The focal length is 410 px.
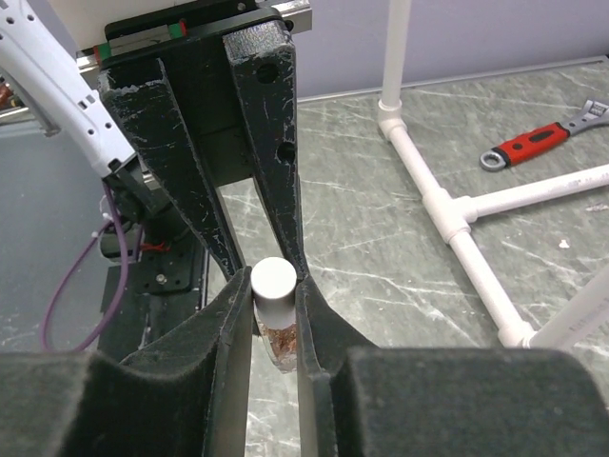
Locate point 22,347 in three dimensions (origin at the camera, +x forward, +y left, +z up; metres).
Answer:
(0.483, 0.341, -0.143)

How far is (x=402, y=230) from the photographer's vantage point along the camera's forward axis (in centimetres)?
53.2

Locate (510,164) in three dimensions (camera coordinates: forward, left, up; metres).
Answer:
(0.572, -0.281, 0.088)

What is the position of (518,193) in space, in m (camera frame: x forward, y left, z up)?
(0.516, -0.263, 0.043)

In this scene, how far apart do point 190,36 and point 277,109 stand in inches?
1.43

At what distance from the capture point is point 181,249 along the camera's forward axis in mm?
531

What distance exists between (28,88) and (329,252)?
37.1 cm

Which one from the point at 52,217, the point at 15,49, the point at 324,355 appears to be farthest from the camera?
the point at 52,217

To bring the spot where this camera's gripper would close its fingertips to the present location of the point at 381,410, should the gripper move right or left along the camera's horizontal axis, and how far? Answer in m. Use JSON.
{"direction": "right", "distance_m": 0.017}

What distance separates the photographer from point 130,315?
0.490 meters

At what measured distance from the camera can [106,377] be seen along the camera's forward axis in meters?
0.037

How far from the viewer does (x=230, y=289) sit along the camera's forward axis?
122 mm

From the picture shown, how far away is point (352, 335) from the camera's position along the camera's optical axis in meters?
0.088

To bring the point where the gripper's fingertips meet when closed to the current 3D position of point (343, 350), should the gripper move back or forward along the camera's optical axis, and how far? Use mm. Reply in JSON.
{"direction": "back", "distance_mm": 70}

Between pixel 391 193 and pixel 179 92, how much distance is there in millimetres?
459

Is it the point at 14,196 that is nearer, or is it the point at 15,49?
the point at 15,49

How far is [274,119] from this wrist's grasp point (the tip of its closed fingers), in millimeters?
57

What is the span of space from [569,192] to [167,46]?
21.34 inches

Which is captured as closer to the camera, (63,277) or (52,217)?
(63,277)

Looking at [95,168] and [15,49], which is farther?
[95,168]

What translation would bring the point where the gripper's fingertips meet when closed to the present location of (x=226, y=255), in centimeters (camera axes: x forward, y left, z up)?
(2.5, 2.2, 0.7)

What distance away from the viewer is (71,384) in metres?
0.033

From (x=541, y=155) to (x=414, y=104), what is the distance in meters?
0.203

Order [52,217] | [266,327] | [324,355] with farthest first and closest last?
[52,217] → [266,327] → [324,355]

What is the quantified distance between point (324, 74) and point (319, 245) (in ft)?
1.134

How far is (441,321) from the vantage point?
18.02 inches

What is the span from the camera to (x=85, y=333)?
0.484 m
